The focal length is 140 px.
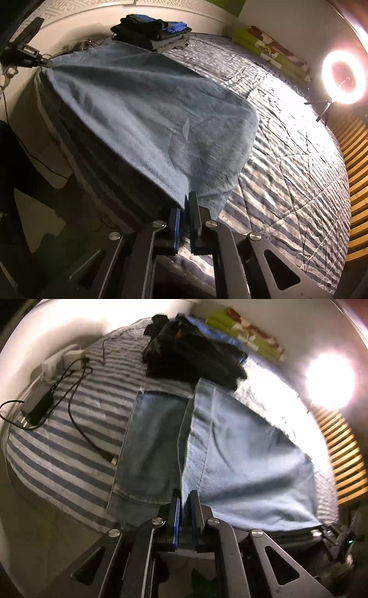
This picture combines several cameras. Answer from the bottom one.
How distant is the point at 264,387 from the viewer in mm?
499

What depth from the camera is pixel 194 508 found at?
94mm

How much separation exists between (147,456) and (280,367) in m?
1.631

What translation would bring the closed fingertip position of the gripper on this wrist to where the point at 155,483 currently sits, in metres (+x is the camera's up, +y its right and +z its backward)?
(-0.003, -0.036, -0.043)

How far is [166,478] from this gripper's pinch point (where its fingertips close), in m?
0.050

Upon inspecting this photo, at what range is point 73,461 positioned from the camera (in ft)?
0.528

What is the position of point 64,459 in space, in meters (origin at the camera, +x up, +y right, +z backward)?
(-0.009, -0.181, -0.154)

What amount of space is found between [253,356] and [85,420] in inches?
44.60

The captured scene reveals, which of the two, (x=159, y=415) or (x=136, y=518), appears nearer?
(x=136, y=518)

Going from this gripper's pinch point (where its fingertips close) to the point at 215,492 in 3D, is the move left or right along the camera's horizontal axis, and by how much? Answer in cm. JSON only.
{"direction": "right", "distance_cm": 4.0}

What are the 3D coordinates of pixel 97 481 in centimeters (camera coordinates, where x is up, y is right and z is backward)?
(-3.9, -12.0, -16.5)

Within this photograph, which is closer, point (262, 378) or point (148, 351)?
point (148, 351)

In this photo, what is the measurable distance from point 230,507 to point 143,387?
27.1 centimetres

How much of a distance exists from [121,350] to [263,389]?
54.1cm

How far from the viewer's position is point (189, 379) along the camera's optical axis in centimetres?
30.1

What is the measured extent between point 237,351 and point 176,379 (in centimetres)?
17.9

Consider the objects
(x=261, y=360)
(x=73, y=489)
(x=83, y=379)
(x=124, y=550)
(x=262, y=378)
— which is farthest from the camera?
(x=261, y=360)

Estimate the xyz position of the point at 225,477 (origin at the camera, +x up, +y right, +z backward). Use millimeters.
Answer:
(-34, 57, -188)

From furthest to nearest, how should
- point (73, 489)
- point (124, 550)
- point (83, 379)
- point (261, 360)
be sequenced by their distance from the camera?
point (261, 360)
point (83, 379)
point (73, 489)
point (124, 550)

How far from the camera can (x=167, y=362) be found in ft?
0.895

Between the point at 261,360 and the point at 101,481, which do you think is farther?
the point at 261,360

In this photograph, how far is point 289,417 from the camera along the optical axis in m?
0.468

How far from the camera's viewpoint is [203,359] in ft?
0.862

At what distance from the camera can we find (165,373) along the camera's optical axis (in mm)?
286

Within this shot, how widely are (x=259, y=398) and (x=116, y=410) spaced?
446 mm

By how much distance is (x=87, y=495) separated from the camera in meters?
0.152

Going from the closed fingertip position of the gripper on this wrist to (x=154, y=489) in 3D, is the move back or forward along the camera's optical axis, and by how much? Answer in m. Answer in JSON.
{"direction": "forward", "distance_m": 0.040}
